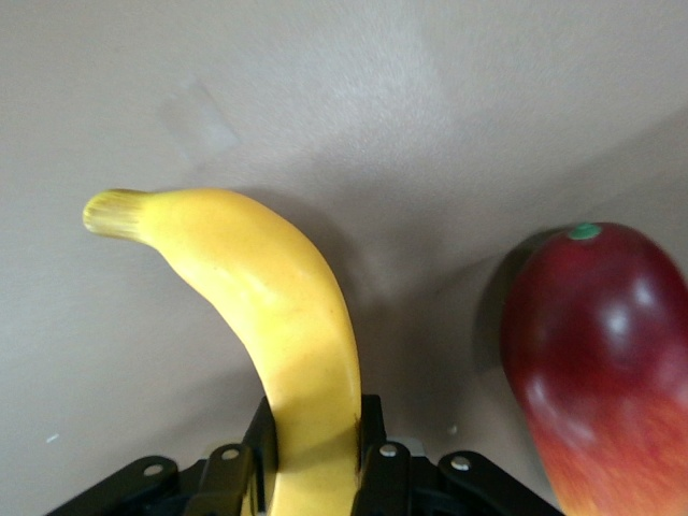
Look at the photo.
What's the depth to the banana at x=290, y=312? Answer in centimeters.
13.4 centimeters.
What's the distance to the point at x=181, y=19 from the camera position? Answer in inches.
6.0 inches.
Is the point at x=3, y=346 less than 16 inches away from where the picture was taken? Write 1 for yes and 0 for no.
1
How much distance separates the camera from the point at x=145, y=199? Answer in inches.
5.7 inches.
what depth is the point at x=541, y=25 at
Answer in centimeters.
14.8 centimeters.
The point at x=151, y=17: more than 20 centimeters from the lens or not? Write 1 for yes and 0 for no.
0
